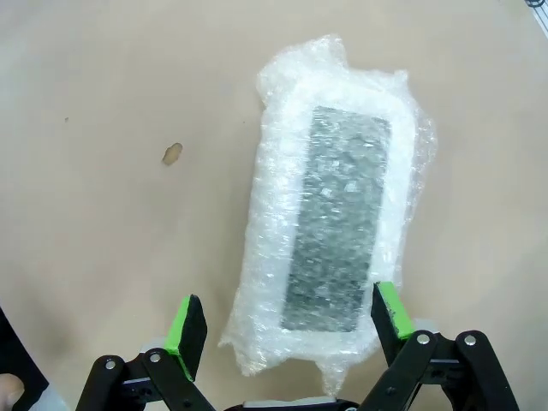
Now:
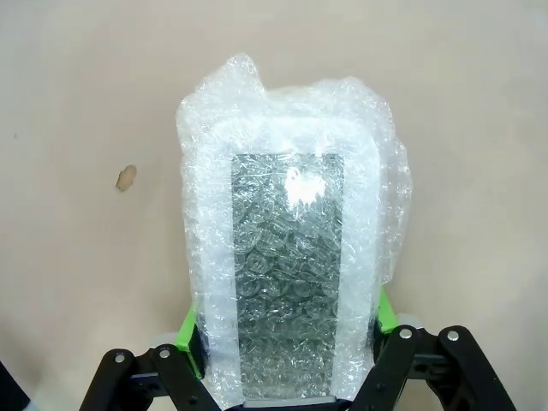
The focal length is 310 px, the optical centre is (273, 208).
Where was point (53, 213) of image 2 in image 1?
[96, 185]
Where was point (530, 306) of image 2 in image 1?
[525, 285]
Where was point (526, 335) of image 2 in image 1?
[523, 314]
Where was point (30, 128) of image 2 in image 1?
[78, 109]
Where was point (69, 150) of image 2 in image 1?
[118, 128]
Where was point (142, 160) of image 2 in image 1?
[188, 139]
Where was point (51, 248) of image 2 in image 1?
[90, 219]
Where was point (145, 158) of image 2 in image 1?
[191, 137]
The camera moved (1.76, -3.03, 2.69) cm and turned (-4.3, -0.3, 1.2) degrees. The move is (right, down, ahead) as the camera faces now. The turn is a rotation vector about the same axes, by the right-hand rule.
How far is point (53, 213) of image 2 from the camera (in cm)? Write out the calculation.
In image 1: (96, 185)
Lens distortion: too large to triangulate
Estimated depth ≈ 16.1 cm
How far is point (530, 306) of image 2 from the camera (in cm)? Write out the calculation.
In image 1: (525, 285)
Lens distortion: too large to triangulate
Estimated depth ≈ 17.5 cm
